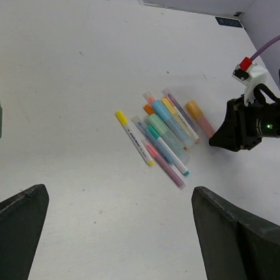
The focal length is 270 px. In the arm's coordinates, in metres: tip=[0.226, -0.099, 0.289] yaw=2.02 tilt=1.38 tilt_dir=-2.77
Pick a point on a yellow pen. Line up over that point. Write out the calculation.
Yellow pen: at (133, 136)
Where the gripper would land: (48, 255)
Gap right in the picture ≈ 0.124 m
Gap up in the picture ≈ 0.221 m
Picture right, in the arm's axes = (cos(yaw), sin(yaw)) = (cos(2.02), sin(2.02)) = (-0.434, 0.901)
Picture up, in the arm's axes = (-sin(yaw), cos(yaw)) = (-0.901, -0.434)
Move = gap right * picture right + gap up * picture up = 0.124 * (-0.434, 0.901) + 0.221 * (-0.901, -0.434) = (-0.253, 0.016) m
Goal = tip + move = (0.226, -0.099) + (-0.253, 0.016) = (-0.027, -0.083) m
Length of the move = sqrt((-0.253)^2 + 0.016^2) = 0.254 m
Lined up before moving (within 0.02 m)? 0.254 >= 0.02, so no
